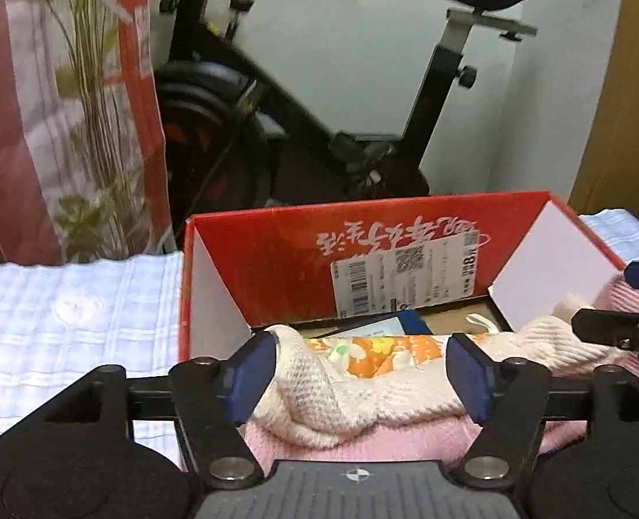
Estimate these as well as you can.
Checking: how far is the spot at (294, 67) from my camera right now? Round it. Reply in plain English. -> From the lens, the spot at (294, 67) is about 1.14 metres away.
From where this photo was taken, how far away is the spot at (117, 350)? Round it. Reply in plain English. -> In this image, the depth of the spot at (117, 350) is roughly 0.36 metres.
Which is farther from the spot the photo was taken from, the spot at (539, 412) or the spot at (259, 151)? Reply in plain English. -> Depth comparison of the spot at (539, 412) and the spot at (259, 151): the farther is the spot at (259, 151).
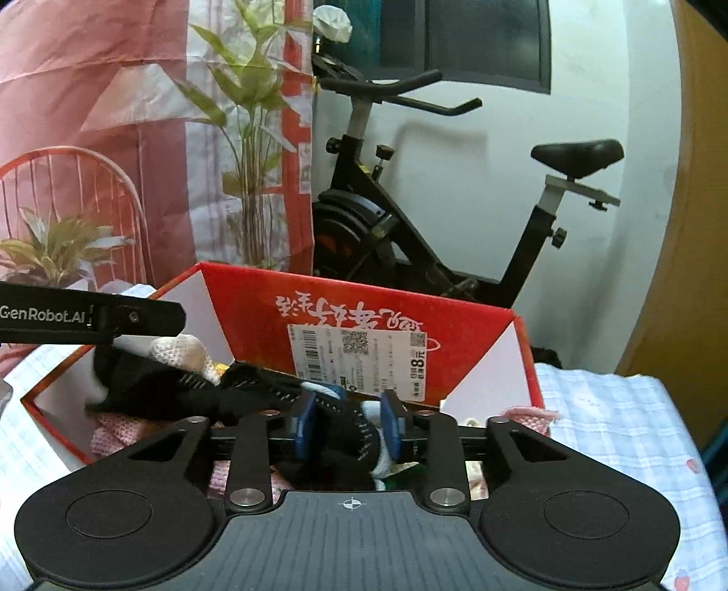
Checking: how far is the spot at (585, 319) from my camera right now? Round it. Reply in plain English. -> From the lens, the spot at (585, 319) is about 0.97 metres away.
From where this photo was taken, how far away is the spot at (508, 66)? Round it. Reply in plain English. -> In this image, the depth of the spot at (508, 66) is roughly 0.86 metres.
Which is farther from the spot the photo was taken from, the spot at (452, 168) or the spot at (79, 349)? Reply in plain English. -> Depth comparison of the spot at (452, 168) and the spot at (79, 349): the farther is the spot at (452, 168).
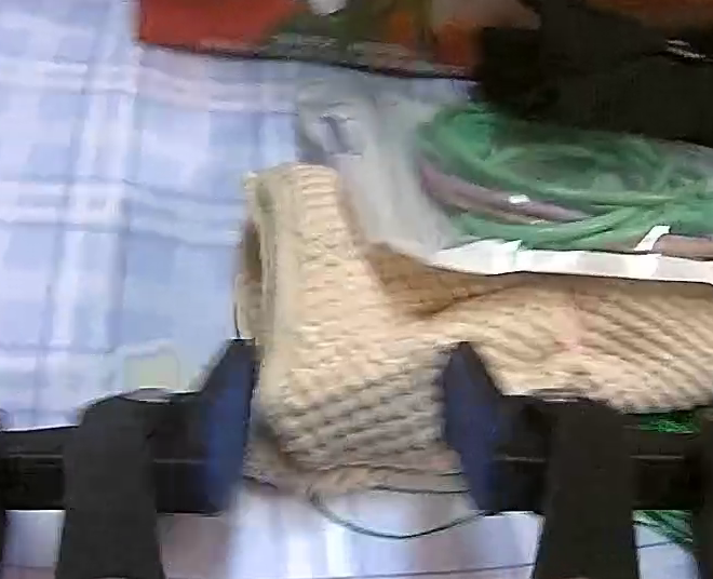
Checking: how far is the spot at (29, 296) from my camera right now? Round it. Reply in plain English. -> From the lens, the spot at (29, 296) is about 0.18 metres away.
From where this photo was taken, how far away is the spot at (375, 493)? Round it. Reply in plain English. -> In this image, the depth of the spot at (375, 493) is roughly 0.17 metres.
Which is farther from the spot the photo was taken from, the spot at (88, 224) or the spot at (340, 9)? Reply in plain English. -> Depth comparison of the spot at (88, 224) and the spot at (340, 9): the farther is the spot at (340, 9).
